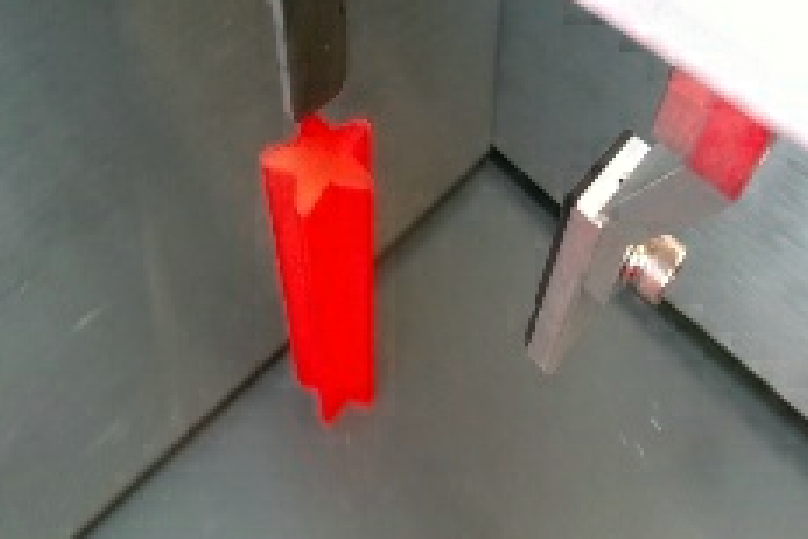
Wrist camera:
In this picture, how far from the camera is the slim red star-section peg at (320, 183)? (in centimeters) 16.2
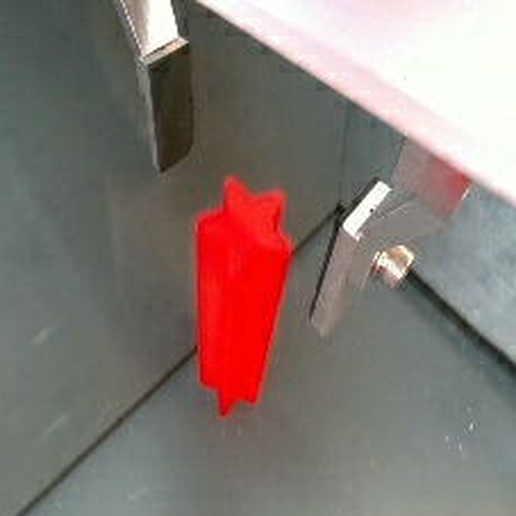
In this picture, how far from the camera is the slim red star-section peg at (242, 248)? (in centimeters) 12.4
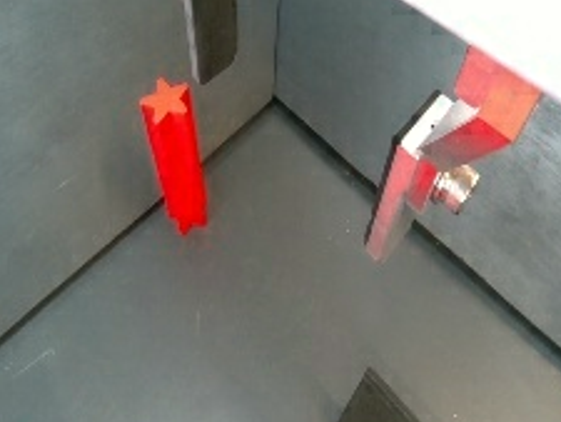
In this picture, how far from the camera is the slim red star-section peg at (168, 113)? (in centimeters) 26.8
